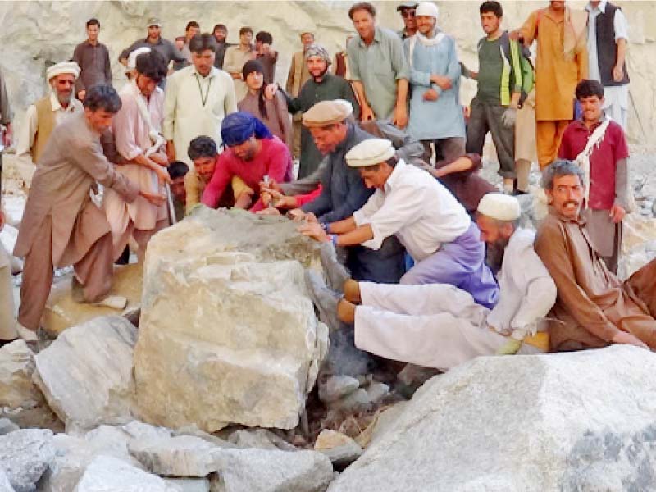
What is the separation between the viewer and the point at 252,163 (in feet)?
21.1

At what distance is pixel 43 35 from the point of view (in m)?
15.7

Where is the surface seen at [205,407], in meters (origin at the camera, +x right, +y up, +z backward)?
(-0.63, -0.84, -5.04)

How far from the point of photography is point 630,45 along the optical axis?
1703 centimetres

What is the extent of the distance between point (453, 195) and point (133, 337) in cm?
214

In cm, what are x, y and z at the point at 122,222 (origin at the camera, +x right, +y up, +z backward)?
(-145, 17, -689)

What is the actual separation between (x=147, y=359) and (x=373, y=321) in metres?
1.26

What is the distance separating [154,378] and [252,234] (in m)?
1.15

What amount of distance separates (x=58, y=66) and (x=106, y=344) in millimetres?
2448

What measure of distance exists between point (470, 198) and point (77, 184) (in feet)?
8.65

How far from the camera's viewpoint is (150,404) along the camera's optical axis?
528 cm

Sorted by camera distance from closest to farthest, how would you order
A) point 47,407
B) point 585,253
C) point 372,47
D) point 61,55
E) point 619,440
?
point 619,440
point 585,253
point 47,407
point 372,47
point 61,55

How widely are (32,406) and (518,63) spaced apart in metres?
4.78

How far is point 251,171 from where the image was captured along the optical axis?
643 centimetres

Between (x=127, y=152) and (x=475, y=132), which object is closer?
(x=127, y=152)

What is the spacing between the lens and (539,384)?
3.49m

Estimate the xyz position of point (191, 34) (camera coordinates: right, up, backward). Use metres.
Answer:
(-1.60, 2.48, -11.41)

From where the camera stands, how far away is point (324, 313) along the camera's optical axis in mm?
5387

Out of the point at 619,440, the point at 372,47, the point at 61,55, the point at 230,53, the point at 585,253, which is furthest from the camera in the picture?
the point at 61,55

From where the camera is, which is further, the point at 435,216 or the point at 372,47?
the point at 372,47

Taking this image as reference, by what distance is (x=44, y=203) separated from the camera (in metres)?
6.63

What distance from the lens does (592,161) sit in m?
6.32

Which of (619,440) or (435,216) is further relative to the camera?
(435,216)
